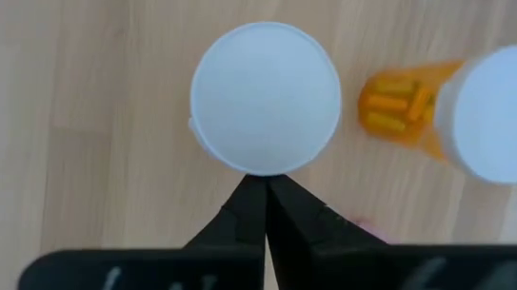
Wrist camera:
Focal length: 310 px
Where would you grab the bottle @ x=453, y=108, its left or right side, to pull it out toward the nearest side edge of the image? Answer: right
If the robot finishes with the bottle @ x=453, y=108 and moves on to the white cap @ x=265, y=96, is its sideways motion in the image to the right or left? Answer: left
